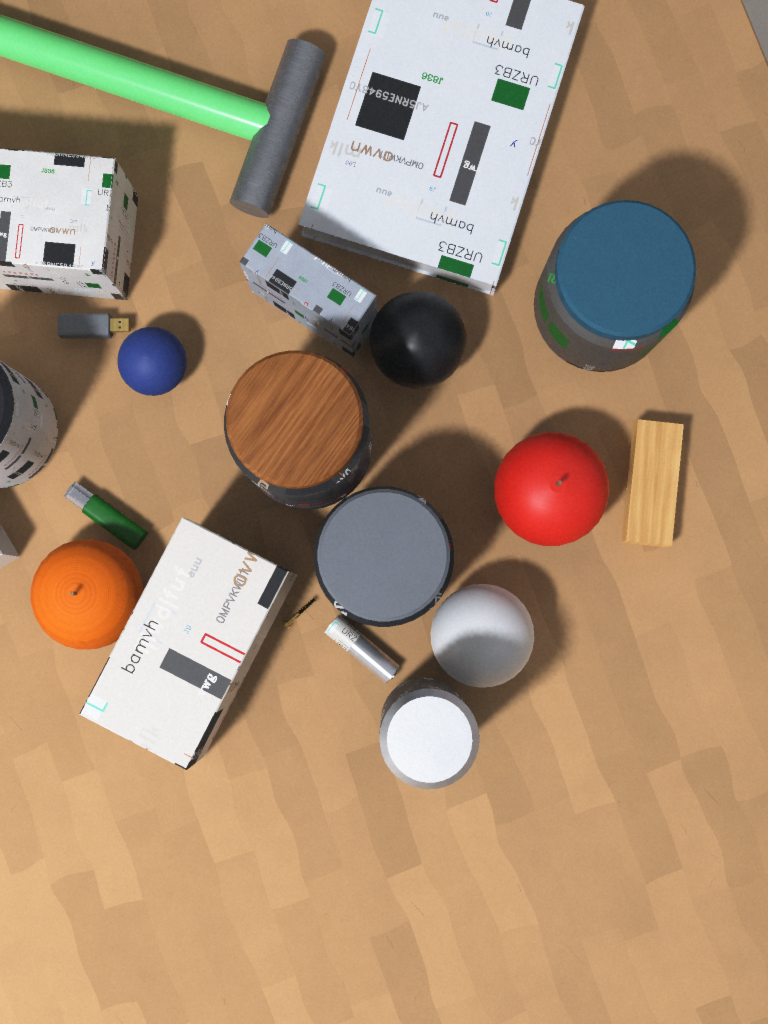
Prompt: Does the surface at (257, 467) sit beyond the 41 in mark from the camera? True or false?
Response: False.

Prompt: is the plug at pixel (90, 325) nearer to camera compared to the jar at pixel (299, 429)
True or false?
Response: False.

Prompt: How far is the surface at (422, 746) from where the picture was taken?
Response: 28.0 in.

